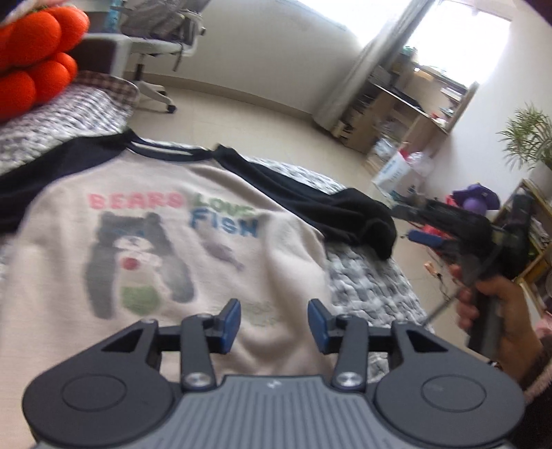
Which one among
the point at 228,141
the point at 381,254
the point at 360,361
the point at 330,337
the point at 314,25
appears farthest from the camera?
the point at 314,25

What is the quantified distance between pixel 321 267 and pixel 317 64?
241.7cm

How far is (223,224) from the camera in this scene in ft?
0.95

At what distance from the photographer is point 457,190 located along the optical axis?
1.38m

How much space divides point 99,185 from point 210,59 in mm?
2127

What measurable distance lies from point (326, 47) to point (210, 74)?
1.09 meters

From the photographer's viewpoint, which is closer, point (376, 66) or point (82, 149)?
point (82, 149)

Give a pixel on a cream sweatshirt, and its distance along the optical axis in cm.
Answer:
(145,248), 22.1 cm

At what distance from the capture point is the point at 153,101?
4.678 feet

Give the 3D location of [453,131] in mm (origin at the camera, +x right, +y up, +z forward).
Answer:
(1427, 896, 1537)

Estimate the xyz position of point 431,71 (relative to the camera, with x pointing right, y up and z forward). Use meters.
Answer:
(1.492, 1.632, 1.694)

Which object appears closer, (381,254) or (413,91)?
(381,254)

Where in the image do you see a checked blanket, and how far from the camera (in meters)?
(366, 286), 0.317 meters

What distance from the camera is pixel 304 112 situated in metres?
2.32

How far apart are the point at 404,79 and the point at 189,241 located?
2.78 m

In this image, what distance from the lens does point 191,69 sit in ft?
5.72

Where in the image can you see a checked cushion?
[62,113]

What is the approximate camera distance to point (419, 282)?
119.5cm

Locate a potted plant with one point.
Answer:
[528, 137]

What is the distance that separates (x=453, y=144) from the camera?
154.4 centimetres

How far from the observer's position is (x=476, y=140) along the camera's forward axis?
1.34 metres
